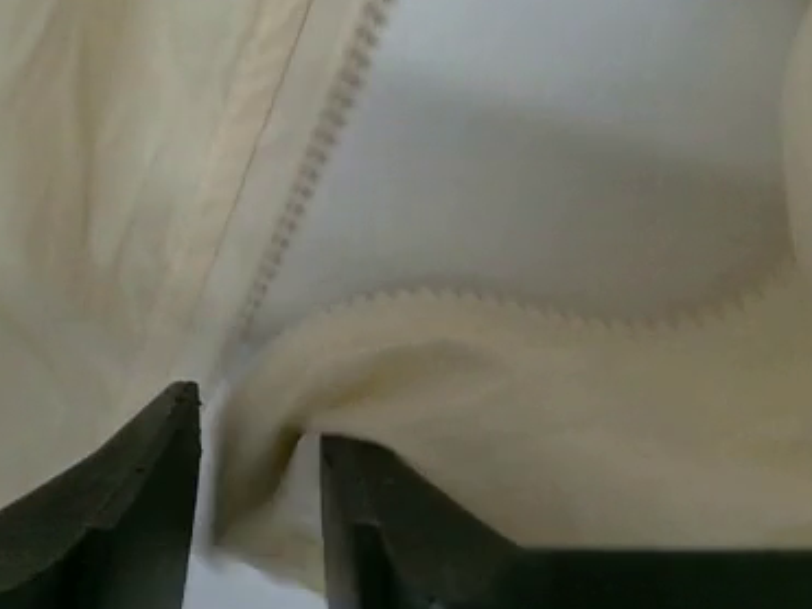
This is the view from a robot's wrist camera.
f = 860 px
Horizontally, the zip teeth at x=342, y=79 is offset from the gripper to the right.
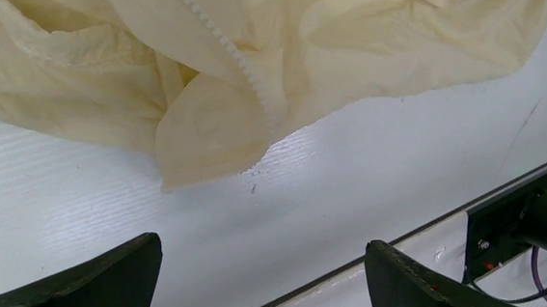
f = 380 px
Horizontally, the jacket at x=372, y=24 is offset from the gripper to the right.
